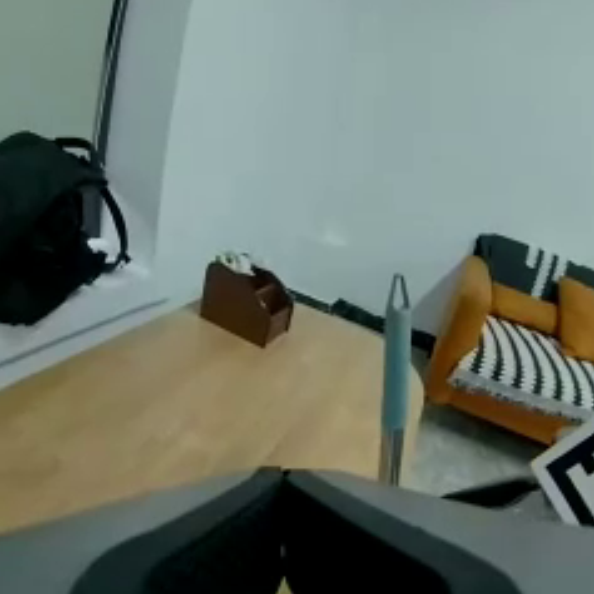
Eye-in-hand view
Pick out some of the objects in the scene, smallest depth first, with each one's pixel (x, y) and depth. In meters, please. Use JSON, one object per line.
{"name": "brown wooden box", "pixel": [256, 307], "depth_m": 0.673}
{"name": "orange cushion", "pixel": [512, 304], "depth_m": 1.323}

